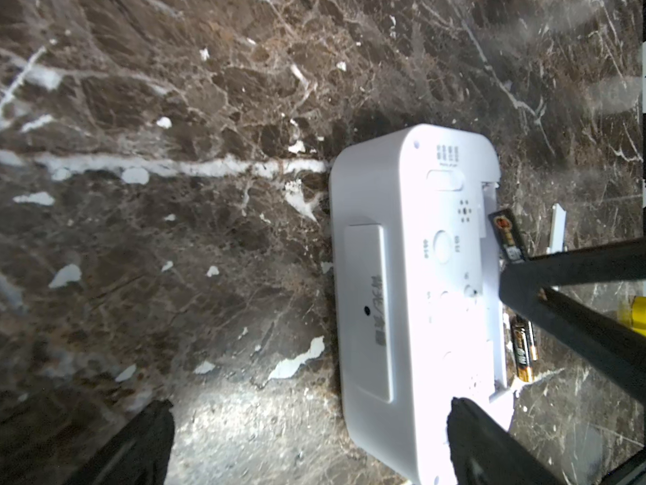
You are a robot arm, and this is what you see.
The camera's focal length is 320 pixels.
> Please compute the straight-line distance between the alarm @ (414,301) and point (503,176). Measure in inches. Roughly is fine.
I get 8 in.
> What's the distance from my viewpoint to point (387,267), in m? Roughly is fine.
About 0.12 m from the camera.
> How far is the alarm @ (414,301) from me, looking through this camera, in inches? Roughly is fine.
5 in or so.
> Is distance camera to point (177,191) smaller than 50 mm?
no
